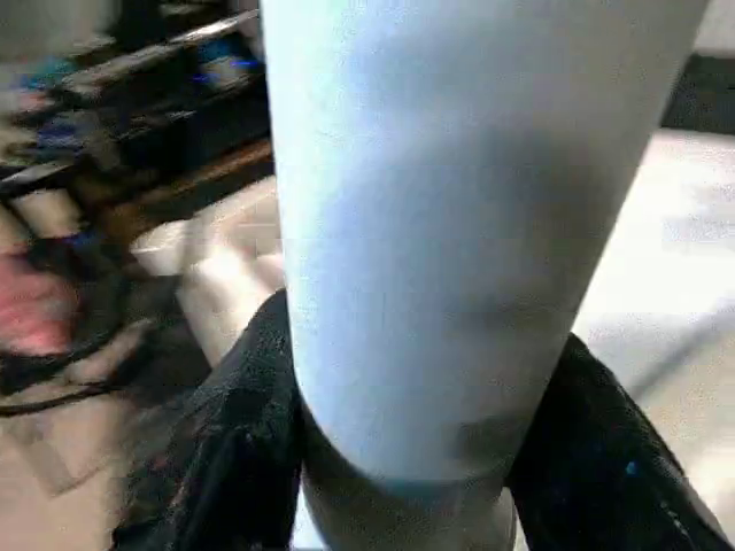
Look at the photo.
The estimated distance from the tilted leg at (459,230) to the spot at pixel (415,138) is 0.010 m.
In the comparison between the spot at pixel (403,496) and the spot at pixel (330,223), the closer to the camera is the spot at pixel (330,223).
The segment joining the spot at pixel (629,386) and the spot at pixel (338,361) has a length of 0.212 m.
